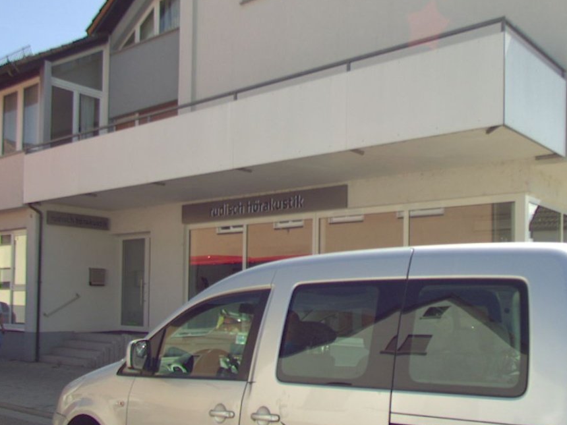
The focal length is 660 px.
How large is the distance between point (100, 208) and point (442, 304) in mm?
13385

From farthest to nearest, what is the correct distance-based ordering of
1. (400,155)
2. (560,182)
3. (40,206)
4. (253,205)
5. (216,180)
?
(40,206), (253,205), (216,180), (560,182), (400,155)

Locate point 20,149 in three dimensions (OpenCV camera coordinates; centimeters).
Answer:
(-634, -146, 1608)

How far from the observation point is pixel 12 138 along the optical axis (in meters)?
17.0

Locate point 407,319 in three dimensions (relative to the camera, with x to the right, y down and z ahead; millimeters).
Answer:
(876, 735, 4589)

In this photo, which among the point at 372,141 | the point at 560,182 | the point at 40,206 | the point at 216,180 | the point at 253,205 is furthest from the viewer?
the point at 40,206

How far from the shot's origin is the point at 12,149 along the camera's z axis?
1696 centimetres

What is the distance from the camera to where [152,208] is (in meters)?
15.3

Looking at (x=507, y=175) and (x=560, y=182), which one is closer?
(x=507, y=175)

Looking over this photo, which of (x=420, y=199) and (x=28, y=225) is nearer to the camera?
(x=420, y=199)

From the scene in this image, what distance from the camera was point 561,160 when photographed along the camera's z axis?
9453 millimetres

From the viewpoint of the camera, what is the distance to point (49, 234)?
1513cm

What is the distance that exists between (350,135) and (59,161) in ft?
24.1

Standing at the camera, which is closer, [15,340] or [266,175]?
[266,175]

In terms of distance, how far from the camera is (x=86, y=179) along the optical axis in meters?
13.2

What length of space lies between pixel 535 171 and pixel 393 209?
93.7 inches

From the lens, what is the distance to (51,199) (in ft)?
45.8

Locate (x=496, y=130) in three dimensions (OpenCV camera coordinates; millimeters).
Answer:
(2585, -961, 8116)

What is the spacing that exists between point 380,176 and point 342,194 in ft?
2.69

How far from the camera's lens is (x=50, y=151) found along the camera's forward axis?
15.7 meters

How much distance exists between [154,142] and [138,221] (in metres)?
4.16

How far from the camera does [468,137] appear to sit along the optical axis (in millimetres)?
8549

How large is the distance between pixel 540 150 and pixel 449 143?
1471 mm
